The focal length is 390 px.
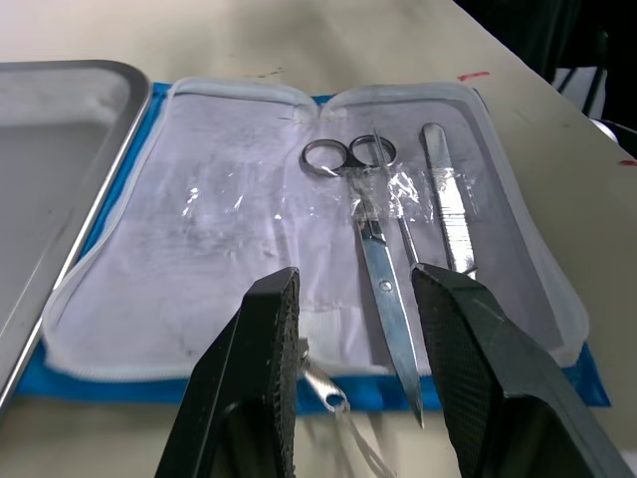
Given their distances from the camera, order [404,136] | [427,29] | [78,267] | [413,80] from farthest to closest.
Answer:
[427,29] → [413,80] → [404,136] → [78,267]

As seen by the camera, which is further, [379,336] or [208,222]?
[208,222]

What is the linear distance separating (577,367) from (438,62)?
20.5 cm

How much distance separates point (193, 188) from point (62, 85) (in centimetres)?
13.1

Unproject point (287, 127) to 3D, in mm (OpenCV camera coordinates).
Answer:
(-16, -56, 199)

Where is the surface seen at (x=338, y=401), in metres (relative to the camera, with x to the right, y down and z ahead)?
(0.006, 0.049, 0.117)

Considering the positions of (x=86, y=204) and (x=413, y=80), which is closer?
(x=86, y=204)

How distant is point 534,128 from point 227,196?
0.164 meters

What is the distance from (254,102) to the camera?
0.705ft

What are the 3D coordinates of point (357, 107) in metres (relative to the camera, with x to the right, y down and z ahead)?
(0.022, -0.071, 0.211)

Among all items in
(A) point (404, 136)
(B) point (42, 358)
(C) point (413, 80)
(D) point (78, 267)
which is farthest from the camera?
(C) point (413, 80)

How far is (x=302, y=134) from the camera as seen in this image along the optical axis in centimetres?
19.6

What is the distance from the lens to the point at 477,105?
0.213m

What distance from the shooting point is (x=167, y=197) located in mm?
169

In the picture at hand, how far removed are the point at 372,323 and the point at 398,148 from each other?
0.094 m

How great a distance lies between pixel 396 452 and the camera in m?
0.112

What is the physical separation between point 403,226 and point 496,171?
5.8cm

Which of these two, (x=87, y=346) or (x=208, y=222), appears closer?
(x=87, y=346)

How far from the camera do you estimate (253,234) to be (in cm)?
15.5

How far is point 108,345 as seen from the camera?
0.420 ft

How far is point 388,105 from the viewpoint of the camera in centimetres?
21.2

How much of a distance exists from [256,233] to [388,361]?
70 millimetres

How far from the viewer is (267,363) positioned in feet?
0.204
